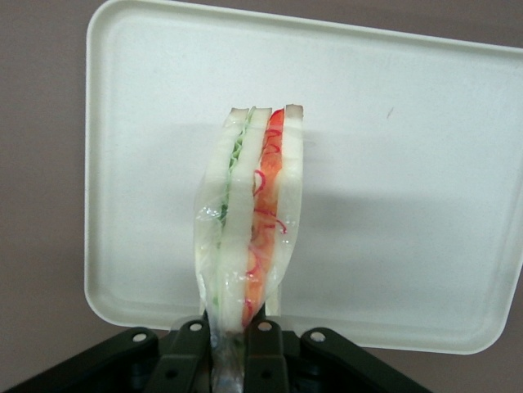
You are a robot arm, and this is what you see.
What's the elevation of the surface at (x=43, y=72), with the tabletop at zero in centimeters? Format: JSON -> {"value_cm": 0.0}
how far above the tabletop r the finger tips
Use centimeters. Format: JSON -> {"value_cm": 11.7}
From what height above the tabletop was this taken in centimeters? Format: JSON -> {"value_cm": 26.8}
